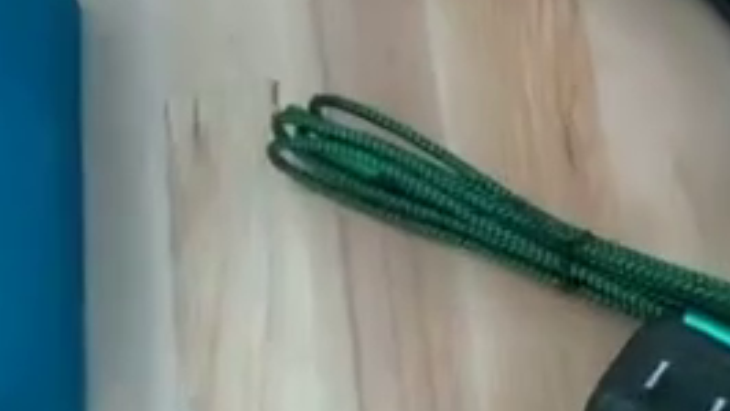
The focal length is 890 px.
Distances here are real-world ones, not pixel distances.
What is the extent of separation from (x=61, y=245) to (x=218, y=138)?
59mm

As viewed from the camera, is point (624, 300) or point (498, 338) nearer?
point (624, 300)

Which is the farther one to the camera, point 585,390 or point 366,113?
point 366,113

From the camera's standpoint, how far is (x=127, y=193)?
285 millimetres

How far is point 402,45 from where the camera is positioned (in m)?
0.278

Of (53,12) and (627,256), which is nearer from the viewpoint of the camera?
(627,256)

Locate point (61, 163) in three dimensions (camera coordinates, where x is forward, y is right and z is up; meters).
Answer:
(0.273, -0.093, 0.013)

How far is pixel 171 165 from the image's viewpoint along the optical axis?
11.19 inches

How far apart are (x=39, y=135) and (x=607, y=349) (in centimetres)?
17.2

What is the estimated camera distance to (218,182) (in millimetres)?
278

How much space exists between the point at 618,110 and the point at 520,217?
0.048 meters

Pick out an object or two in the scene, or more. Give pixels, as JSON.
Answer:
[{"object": "green braided cable", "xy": [566, 258]}]

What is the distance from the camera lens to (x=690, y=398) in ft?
0.611

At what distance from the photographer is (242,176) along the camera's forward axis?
0.908 ft

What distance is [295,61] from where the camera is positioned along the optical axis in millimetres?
286

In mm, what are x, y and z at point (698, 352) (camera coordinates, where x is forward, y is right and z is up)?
(189, 71, -31)

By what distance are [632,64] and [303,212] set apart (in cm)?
10.2

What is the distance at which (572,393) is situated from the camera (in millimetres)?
232
